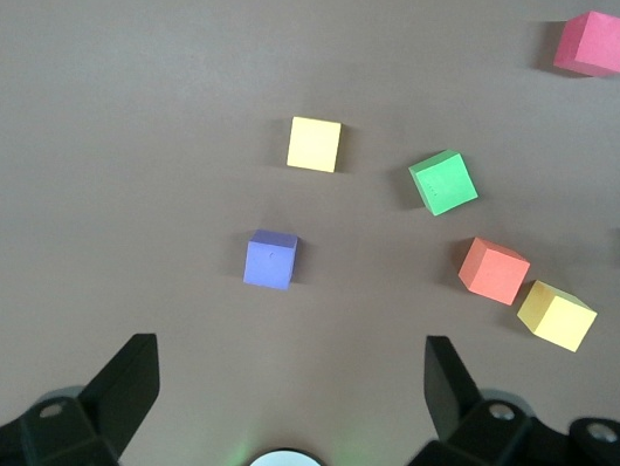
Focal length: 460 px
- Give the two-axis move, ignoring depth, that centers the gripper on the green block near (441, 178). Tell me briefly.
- You'd go 0.163 m to the right and 0.041 m up.
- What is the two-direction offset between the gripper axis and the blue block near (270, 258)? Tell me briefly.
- You'd move 0.055 m to the left and 0.066 m down.
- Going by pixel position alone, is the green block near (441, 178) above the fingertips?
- Yes.
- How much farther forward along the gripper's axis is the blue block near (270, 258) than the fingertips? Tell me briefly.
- 0.432 m.
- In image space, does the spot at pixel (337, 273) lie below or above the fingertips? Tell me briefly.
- The spot at pixel (337, 273) appears above the fingertips in the photo.
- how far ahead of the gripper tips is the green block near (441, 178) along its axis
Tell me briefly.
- Still 0.414 m.
